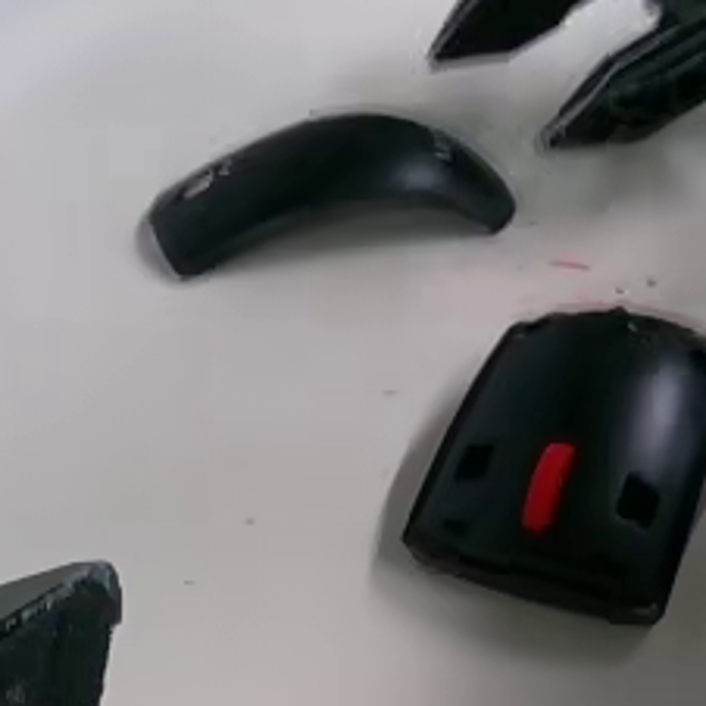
(1) How wide should I open the fingers to get around the glossy black mouse cover at x=591, y=429? [cm] Just the number.
Solution: 5.7
(2) the depth at the glossy black mouse cover at x=591, y=429? [cm] Just the number.
Solution: 26.2
